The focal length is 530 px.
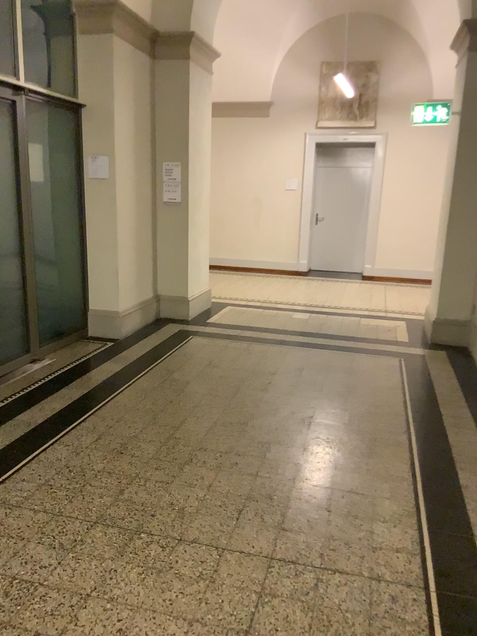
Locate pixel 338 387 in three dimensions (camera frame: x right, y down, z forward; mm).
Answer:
(772, 589, 4062)

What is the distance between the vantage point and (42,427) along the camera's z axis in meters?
3.25

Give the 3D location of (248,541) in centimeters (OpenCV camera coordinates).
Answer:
(5, 99, 227)

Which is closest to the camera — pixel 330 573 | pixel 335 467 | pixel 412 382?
pixel 330 573

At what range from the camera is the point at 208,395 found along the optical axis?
385 centimetres

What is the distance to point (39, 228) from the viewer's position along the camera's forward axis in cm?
447

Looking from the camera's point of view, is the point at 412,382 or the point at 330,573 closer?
the point at 330,573

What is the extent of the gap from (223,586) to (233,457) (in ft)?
3.27

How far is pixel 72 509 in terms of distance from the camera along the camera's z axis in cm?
244

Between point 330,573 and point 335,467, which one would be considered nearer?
point 330,573

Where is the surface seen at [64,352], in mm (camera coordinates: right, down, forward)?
(-1525, 368, 4656)

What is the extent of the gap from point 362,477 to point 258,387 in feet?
4.42

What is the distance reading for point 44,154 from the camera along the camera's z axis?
4441 mm

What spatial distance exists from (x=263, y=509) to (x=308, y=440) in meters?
0.79

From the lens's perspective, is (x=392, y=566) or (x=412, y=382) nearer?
(x=392, y=566)

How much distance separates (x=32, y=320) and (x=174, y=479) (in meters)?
2.37

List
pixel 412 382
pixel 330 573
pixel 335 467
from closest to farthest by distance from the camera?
pixel 330 573
pixel 335 467
pixel 412 382

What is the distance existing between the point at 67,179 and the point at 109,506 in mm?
3303

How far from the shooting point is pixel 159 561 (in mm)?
2127

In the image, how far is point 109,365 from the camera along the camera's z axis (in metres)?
4.38

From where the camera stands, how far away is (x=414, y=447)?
3143mm

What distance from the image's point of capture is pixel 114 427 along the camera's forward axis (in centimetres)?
330

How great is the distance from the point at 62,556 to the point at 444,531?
166cm
